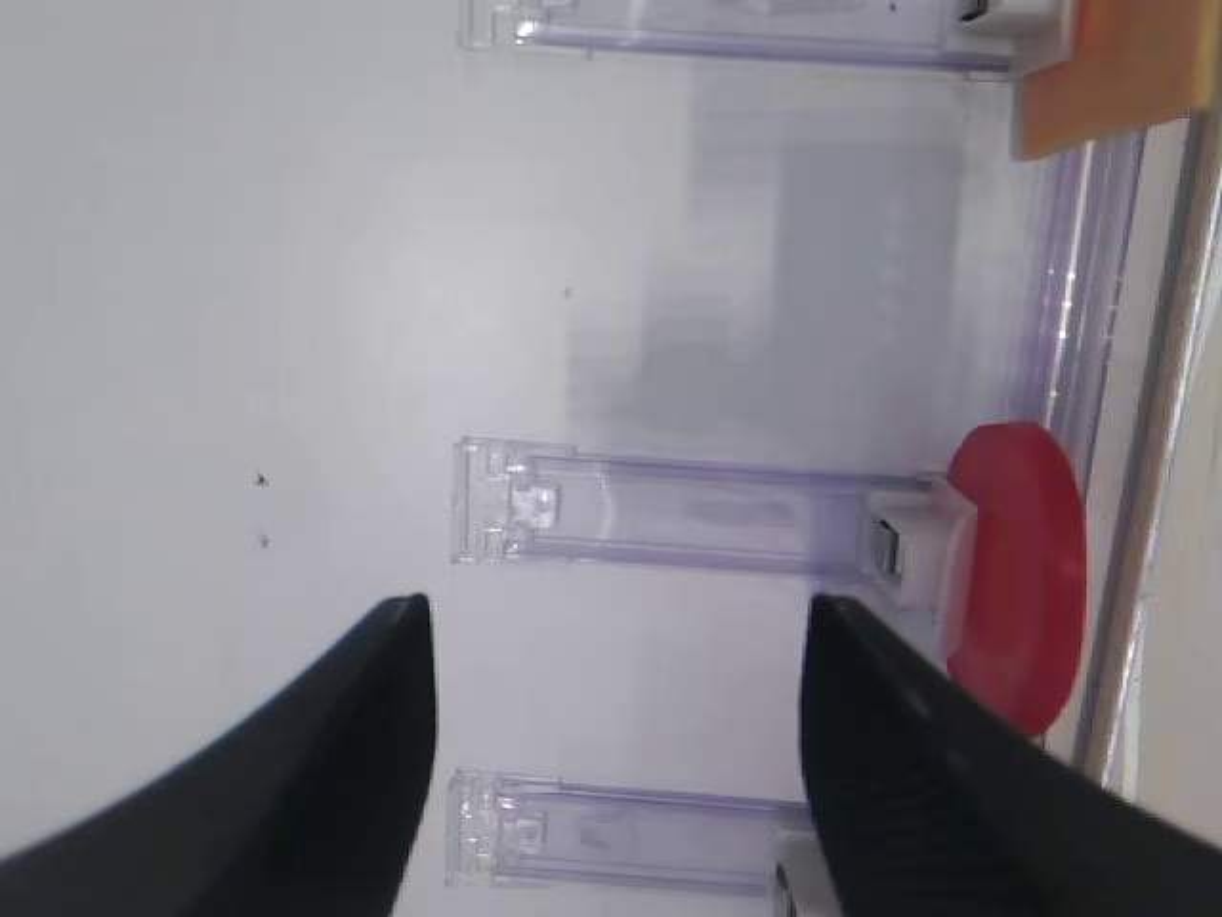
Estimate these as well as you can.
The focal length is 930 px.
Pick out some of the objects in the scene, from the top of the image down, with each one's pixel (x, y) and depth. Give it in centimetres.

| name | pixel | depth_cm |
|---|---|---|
| orange wooden block | [1137, 63] | 19.3 |
| clear plastic rail | [514, 501] | 29.2 |
| white plastic slider | [919, 547] | 24.8 |
| clear plastic rail | [503, 830] | 31.6 |

